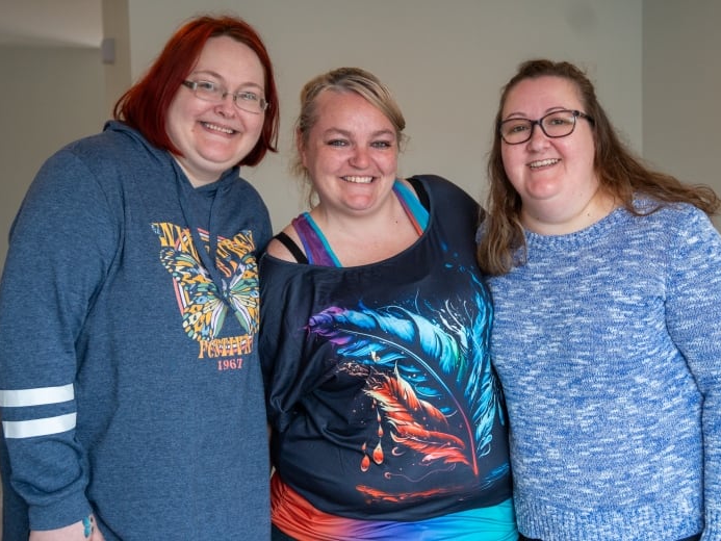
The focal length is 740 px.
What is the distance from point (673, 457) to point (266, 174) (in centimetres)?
275

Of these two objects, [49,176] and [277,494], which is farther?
[277,494]

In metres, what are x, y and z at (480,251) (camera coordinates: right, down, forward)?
(0.26, -0.04, 1.59)

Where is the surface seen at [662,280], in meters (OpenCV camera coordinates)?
(0.54, 0.02, 1.31)

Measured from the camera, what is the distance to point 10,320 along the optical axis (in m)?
1.16

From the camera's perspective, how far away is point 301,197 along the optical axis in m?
3.68

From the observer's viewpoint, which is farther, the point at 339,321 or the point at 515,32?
the point at 515,32

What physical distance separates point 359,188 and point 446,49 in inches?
101

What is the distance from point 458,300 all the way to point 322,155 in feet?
1.53

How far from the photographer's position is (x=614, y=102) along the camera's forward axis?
169 inches

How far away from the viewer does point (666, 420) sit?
4.38 feet

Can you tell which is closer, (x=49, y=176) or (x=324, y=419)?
(x=49, y=176)

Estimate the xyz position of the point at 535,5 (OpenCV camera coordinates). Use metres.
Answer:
(0.97, -1.47, 4.08)

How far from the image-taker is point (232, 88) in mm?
1493

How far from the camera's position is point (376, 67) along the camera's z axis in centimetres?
386

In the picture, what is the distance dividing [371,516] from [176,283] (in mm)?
625

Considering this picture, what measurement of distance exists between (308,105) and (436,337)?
646 mm

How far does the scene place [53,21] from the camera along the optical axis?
5.53 m

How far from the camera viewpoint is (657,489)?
52.7 inches

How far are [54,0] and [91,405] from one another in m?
4.50

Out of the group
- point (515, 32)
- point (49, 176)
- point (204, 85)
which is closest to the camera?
point (49, 176)

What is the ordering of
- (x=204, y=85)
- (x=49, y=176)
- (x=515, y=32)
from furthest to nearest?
1. (x=515, y=32)
2. (x=204, y=85)
3. (x=49, y=176)

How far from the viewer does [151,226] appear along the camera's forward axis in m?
1.33
